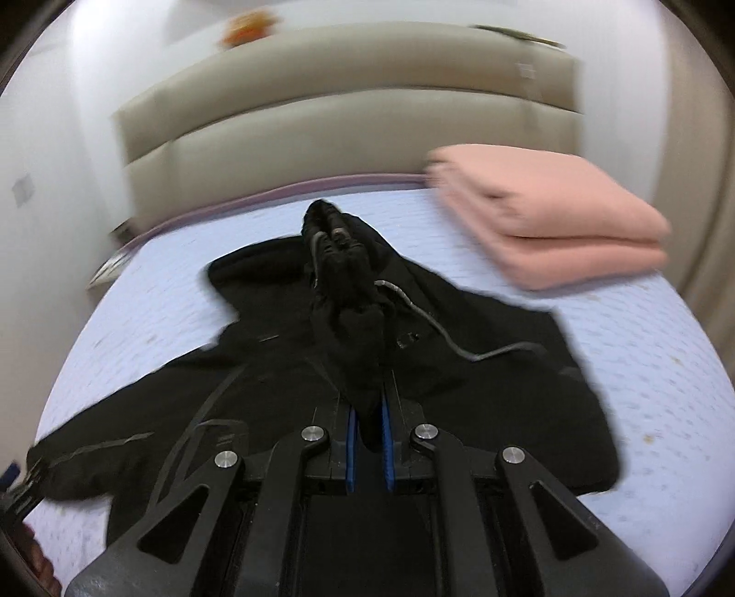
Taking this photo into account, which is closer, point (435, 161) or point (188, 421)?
point (188, 421)

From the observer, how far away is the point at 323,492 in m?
0.066

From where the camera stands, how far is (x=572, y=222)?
40.0cm

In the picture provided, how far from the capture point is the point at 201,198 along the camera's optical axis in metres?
0.859

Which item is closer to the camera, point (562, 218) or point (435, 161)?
point (562, 218)

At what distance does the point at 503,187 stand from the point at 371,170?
0.518 meters

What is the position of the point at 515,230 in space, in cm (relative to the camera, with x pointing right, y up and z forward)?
(26.9, 14.0, 43.9)

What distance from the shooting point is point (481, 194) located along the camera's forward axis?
20.57 inches

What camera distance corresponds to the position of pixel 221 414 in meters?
0.341

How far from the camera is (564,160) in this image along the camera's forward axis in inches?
24.28

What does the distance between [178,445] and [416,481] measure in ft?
1.292

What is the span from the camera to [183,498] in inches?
1.87

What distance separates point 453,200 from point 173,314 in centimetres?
73.5

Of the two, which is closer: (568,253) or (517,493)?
(517,493)

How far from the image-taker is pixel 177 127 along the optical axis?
713mm

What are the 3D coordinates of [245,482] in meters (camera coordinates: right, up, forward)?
(-0.032, -0.046, 0.060)

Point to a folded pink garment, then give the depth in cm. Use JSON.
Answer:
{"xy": [547, 216], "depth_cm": 39.8}

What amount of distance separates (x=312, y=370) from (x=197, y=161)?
35.79 inches
